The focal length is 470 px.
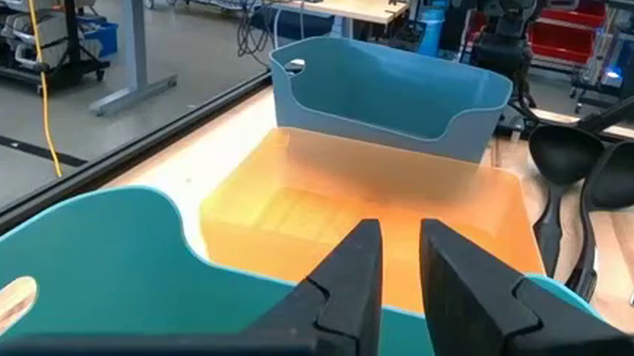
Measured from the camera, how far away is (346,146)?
49.1 cm

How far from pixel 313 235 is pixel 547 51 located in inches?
142.12

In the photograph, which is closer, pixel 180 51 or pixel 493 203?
pixel 493 203

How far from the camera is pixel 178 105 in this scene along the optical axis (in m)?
2.821

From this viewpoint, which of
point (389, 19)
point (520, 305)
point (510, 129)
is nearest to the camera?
point (520, 305)

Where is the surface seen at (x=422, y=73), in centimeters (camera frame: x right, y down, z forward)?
(14.4, -14.1, 62.5)

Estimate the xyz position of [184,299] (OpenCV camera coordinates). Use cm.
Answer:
(-8.1, 7.5, 30.3)

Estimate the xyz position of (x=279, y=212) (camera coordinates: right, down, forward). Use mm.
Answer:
(-36, 34, 477)

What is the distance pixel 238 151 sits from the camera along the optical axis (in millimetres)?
587

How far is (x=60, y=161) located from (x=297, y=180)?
6.419ft

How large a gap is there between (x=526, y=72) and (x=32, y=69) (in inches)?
107.71

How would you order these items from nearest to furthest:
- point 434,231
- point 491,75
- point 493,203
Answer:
point 434,231 < point 493,203 < point 491,75

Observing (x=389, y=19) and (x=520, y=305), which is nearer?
(x=520, y=305)

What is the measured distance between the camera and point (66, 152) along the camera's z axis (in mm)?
2213

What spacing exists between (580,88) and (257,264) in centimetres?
365.7

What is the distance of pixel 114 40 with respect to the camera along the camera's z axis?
331.2 cm

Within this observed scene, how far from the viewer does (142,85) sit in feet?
9.495

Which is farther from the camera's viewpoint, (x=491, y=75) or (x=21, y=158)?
(x=21, y=158)

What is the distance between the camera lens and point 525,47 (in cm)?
66.0

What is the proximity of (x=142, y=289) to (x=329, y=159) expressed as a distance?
253 millimetres

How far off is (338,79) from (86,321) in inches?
18.80

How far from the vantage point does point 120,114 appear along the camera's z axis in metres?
2.633

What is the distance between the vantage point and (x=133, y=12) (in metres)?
2.732
